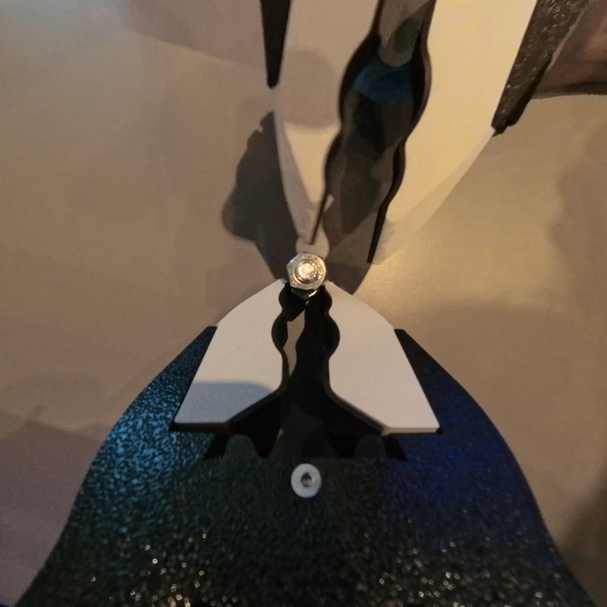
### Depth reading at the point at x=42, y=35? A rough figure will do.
about 7 inches

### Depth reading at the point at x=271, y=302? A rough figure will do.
about 4 inches

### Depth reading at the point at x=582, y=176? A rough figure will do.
about 6 inches

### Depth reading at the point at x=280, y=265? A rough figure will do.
about 6 inches

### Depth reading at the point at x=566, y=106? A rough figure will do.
about 6 inches

